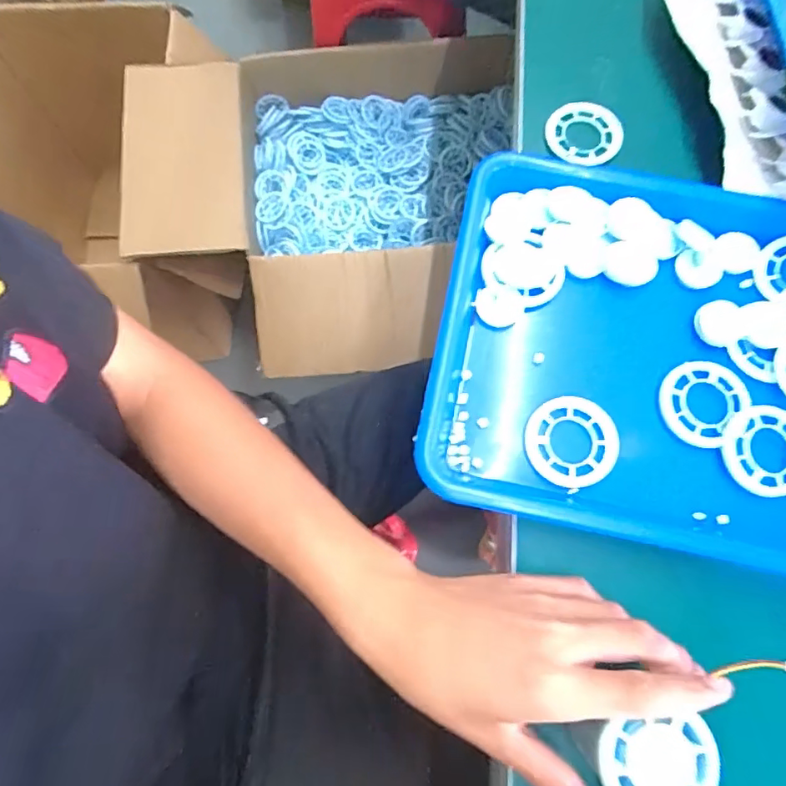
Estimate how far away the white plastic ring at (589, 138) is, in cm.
40.9
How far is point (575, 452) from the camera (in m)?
0.336
